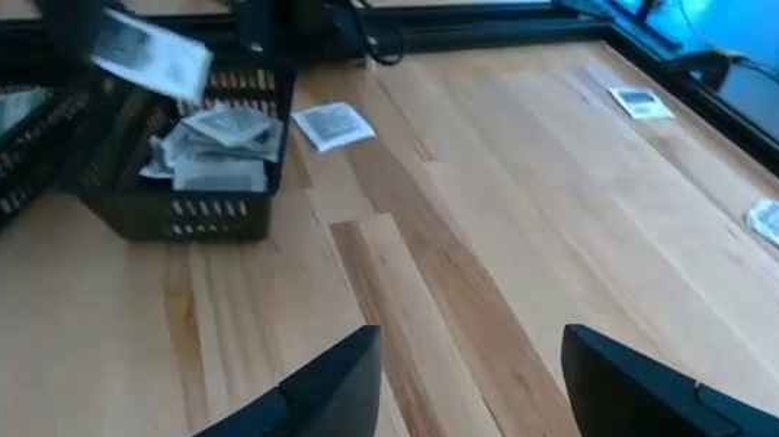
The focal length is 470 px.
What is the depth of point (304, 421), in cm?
6.3
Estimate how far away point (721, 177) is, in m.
0.42
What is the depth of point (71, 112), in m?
0.31
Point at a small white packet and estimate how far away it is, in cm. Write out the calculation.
Position in the image: (150, 55)
Opposite edges: (138, 84), (161, 27)
Apparent span = √((161 - 138)² + (84 - 27)²) = 61 px
Physical span ≈ 3.1 cm
Depth = focal length × physical span / apparent span = 470 × 3.1 / 61 = 23.9 cm
